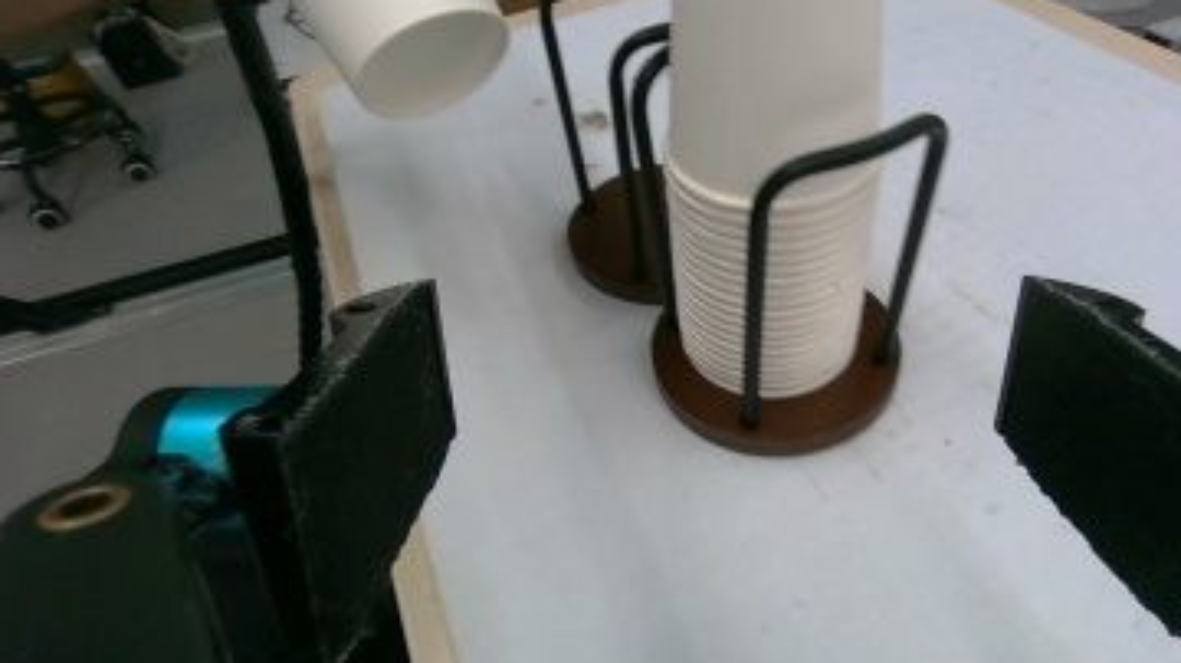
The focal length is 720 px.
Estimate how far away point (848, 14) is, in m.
0.186
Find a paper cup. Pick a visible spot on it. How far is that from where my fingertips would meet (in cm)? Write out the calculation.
Where the fingertips would meet: pixel (725, 398), depth ~ 11.2 cm
Paper cup: pixel (405, 21), depth ~ 20.5 cm
Forward = object depth - fingertip depth = 20.5 - 11.2 = 9.3 cm
Right of the fingertips ~ -8.5 cm
Down from the fingertips ~ -10.4 cm
Distance = sqrt(forward**2 + right**2 + down**2) = sqrt(9.3**2 + (-8.5)**2 + (-10.4)**2) = 16.3 cm
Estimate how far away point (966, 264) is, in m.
0.348
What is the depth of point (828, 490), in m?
0.269
